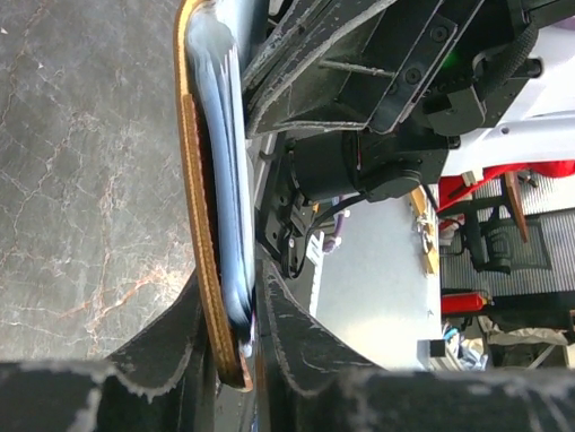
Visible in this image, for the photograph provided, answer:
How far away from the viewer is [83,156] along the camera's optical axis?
266mm

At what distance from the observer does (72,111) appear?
265 mm

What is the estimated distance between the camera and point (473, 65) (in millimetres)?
291

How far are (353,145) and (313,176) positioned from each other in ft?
0.153

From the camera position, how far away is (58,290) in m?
0.238

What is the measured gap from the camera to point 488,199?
142.08 inches

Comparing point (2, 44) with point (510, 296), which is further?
point (510, 296)

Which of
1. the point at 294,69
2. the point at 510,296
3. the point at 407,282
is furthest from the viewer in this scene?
the point at 510,296

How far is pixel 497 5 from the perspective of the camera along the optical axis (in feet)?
0.881

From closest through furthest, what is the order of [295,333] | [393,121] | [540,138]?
[295,333] → [393,121] → [540,138]

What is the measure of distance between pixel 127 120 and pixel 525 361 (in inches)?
173.87

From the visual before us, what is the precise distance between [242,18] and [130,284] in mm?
190

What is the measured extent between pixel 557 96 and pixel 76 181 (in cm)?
30.6

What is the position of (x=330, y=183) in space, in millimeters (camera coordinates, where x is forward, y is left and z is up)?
(449, -38, 29)

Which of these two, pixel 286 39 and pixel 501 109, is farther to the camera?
pixel 501 109

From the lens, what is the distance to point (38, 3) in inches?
10.09

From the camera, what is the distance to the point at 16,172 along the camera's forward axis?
22.9cm

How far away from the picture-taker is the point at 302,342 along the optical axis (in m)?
0.086

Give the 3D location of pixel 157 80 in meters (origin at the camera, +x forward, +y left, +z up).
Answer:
(0.336, 0.092, 0.095)

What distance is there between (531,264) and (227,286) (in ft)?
13.144

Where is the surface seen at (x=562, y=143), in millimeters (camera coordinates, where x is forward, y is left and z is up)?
(382, -204, 55)

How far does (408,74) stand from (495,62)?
0.126 m

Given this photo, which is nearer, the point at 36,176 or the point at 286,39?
the point at 286,39
